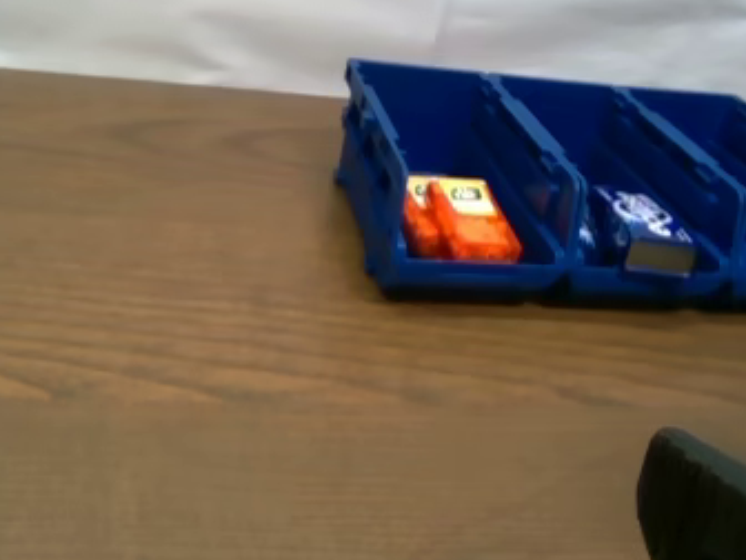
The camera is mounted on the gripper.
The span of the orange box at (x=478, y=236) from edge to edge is 4.0 centimeters.
